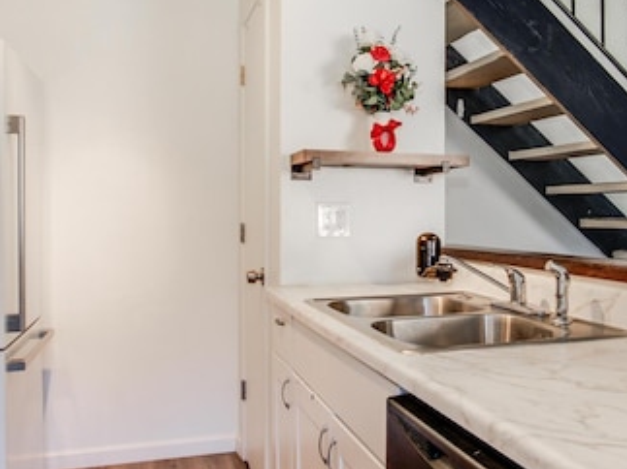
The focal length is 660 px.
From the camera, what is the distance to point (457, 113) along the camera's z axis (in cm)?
328

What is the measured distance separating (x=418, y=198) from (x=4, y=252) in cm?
144

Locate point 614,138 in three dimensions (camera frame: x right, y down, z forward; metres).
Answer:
(1.24, -0.39, 2.56)

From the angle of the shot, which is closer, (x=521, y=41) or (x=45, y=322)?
(x=521, y=41)

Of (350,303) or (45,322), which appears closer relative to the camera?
(350,303)

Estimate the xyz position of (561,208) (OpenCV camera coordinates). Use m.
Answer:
(1.31, -0.14, 3.34)

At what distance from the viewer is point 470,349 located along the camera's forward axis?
4.36 feet

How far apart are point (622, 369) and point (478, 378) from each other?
28 centimetres

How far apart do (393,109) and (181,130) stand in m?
1.43

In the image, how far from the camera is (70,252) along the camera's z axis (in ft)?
10.6

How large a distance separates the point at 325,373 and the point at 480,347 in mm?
486

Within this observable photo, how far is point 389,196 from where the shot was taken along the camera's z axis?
2409mm

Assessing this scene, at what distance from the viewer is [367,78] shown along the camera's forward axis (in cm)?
216

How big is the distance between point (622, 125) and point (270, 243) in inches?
59.4

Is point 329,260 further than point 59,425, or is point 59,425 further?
point 59,425

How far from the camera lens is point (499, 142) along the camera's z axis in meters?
3.30

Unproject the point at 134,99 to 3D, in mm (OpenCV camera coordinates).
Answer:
(-849, -657, 3241)

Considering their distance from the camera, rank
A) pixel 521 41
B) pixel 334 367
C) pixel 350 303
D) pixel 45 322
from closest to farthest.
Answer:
pixel 334 367 < pixel 350 303 < pixel 521 41 < pixel 45 322

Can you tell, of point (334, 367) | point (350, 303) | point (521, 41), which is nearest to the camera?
point (334, 367)

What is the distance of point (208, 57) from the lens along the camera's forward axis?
130 inches

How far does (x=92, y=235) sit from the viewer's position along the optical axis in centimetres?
323

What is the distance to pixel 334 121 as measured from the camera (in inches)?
92.4

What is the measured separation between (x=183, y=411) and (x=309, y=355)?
1.71m
